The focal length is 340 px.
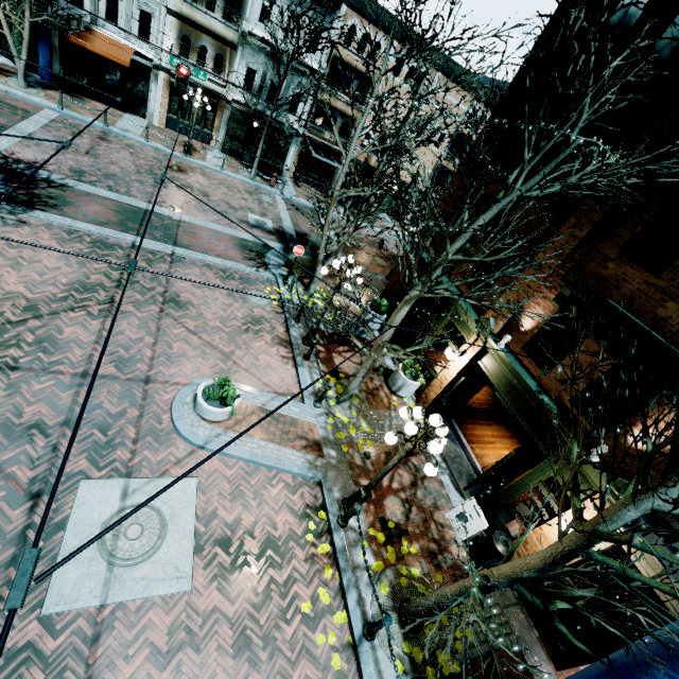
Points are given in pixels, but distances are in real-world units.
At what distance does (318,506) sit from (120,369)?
19.4 feet

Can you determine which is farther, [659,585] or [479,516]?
[479,516]

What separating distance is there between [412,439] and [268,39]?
24.2 meters

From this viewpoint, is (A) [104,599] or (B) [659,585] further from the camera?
(A) [104,599]

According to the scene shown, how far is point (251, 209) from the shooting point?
19.6m

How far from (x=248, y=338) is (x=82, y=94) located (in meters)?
22.1

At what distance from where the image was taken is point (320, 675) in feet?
19.1

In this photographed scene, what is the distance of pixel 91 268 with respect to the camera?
10578 mm

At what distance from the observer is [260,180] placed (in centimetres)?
2359

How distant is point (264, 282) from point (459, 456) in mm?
10025

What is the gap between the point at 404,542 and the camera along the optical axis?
26.8 ft

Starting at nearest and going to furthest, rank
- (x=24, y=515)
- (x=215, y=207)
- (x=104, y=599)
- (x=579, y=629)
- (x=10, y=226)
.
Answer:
(x=104, y=599), (x=24, y=515), (x=579, y=629), (x=10, y=226), (x=215, y=207)

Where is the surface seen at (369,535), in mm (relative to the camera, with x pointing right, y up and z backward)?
(710, -4594, -7969)

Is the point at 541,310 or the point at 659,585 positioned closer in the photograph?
the point at 659,585

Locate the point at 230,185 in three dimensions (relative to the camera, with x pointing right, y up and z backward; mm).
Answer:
(-6722, 9541, -20984)

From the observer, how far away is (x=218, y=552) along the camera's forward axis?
6.51 m

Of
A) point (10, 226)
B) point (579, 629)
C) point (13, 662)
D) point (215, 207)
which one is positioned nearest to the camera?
point (13, 662)

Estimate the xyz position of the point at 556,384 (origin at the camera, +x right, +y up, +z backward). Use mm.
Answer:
(5307, -1103, -8305)

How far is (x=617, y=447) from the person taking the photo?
7.04 metres

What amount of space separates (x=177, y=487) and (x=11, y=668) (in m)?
3.01

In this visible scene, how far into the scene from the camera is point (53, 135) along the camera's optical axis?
1586 cm

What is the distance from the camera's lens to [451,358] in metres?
10.6

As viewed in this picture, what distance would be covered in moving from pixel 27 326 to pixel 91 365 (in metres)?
1.85
